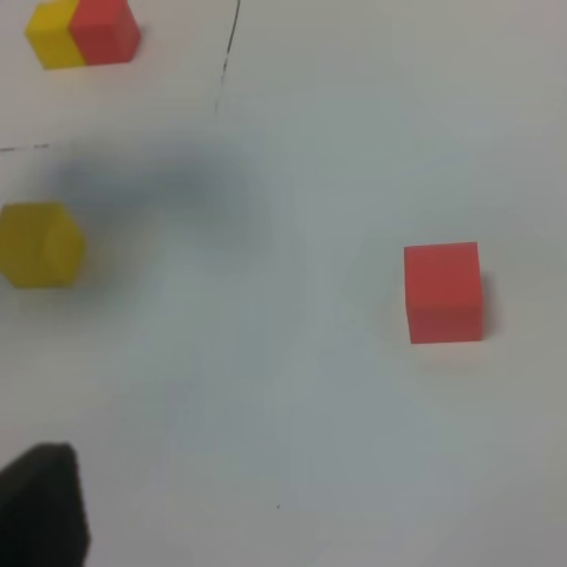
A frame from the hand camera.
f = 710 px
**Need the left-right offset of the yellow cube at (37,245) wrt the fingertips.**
Left by 15.7 centimetres.

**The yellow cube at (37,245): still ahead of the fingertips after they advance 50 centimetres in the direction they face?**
No.

